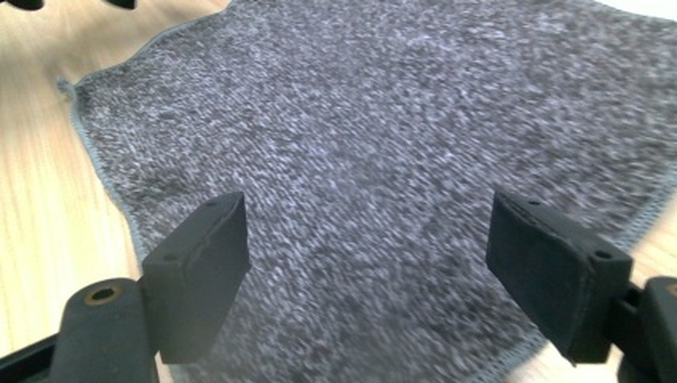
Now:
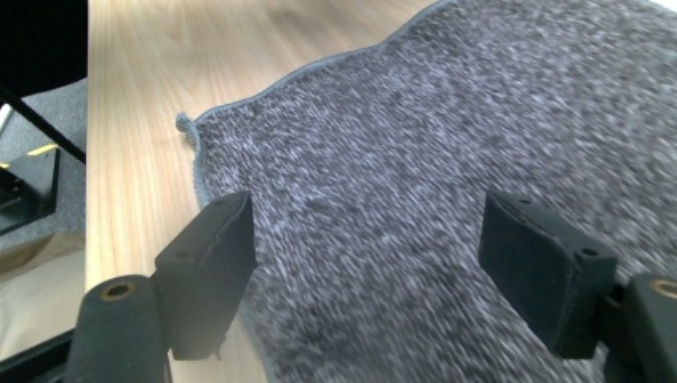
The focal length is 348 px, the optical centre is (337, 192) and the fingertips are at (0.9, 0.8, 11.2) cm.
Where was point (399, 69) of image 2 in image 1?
[234, 23]
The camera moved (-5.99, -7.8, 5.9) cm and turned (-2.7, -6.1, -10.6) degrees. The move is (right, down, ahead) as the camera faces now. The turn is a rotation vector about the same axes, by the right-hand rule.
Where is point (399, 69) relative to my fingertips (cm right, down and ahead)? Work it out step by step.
In image 1: (234, 23)
Lens distortion: small
Without the rotation = (234, 23) rotated by (2.7, 6.1, 10.6) degrees = (305, -7)
Disparity in x = 305 − 399 = -94 px
Pixels from centre = 305 − 337 = -32 px
Depth = (focal length × move right − pixels from centre × move ahead) ÷ disparity = (348 × (-5.99) − (-32) × 5.9) ÷ (-94) = (-2084.52 − (-188.8)) ÷ (-94) = -1895.72 ÷ (-94) = 20.2 cm
Right of the camera = (x − centre x) × depth ÷ focal length = (399 − 337) × 20.2 ÷ 348 = 3.6 cm
Down from the camera = (y − centre y) × depth ÷ focal length = (69 − 192) × 20.2 ÷ 348 = -7.1 cm
Offset = (right, down, depth) − fingertips = (3.6, -7.1, 20.2) − (0.9, 0.8, 11.2) = (2.7, -7.9, 9.0) cm
Would the fingertips close on that exact spot? no
